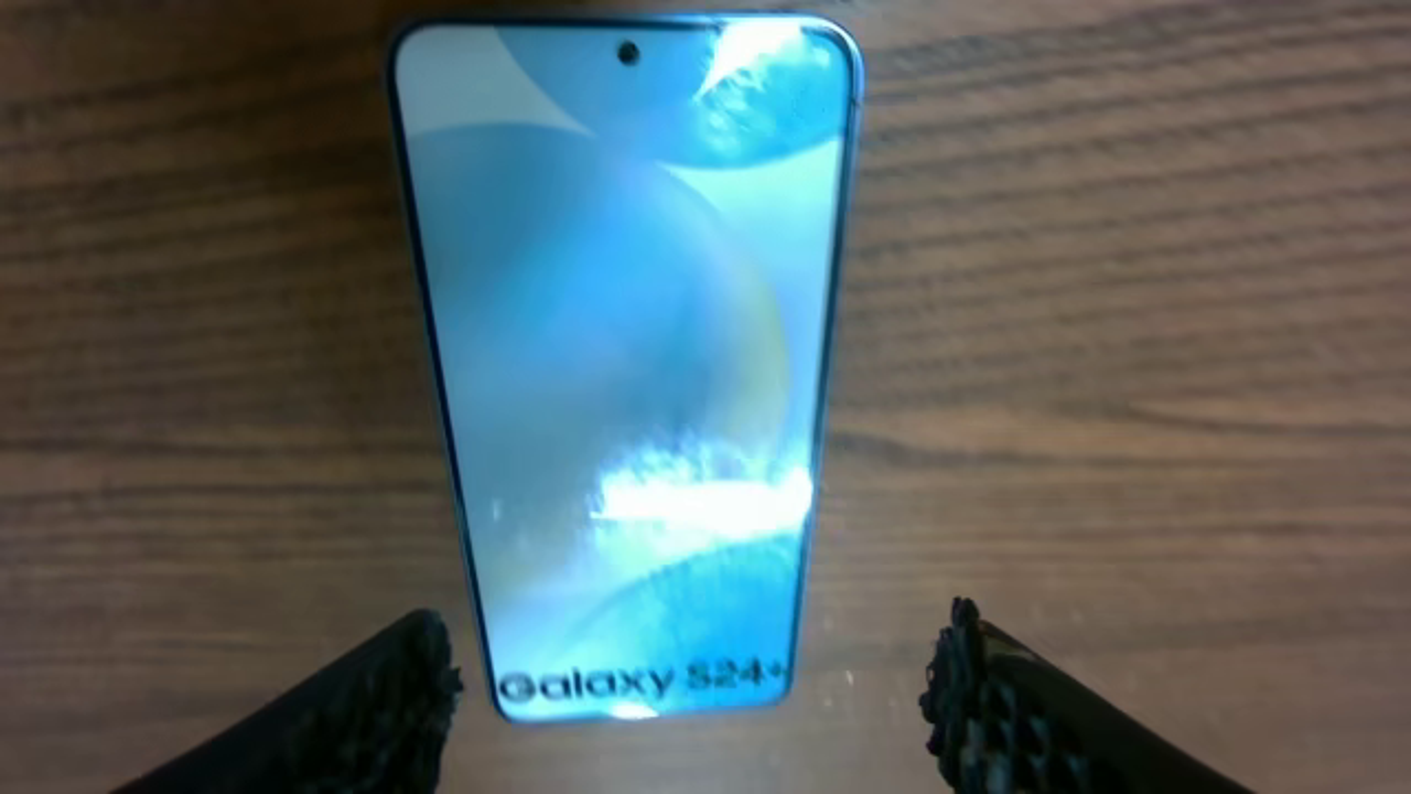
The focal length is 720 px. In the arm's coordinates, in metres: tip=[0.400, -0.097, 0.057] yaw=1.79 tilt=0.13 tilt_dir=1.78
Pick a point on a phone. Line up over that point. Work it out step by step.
Phone: at (625, 146)
Spot straight below the gripper: (669, 445)
Offset right in the picture ≈ -0.007 m
Offset up in the picture ≈ 0.058 m
Picture right, in the arm's axes = (cos(yaw), sin(yaw)) = (cos(1.79), sin(1.79)) = (-0.217, 0.976)
Picture up, in the arm's axes = (-sin(yaw), cos(yaw)) = (-0.976, -0.217)
Move = offset right × picture right + offset up × picture up = -0.007 × (-0.217, 0.976) + 0.058 × (-0.976, -0.217) = (-0.055, -0.019) m
New position = tip + move = (0.400, -0.097) + (-0.055, -0.019) = (0.345, -0.116) m
Length of the move = √((-0.055)² + (-0.019)²) = 0.058 m
Lined up to begin with (within 0.02 m)? 0.058 ≥ 0.02, so no
